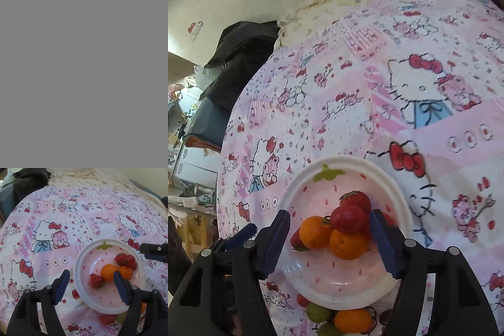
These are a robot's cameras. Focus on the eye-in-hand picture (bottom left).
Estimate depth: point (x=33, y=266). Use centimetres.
15.9 centimetres
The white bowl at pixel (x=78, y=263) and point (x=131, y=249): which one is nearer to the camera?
the white bowl at pixel (x=78, y=263)
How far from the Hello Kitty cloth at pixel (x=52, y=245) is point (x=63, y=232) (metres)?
0.054 metres
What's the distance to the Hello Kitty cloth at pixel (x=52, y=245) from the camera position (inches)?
7.5 inches
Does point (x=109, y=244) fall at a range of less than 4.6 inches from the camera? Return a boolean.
false
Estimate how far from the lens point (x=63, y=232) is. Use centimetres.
21.9 centimetres
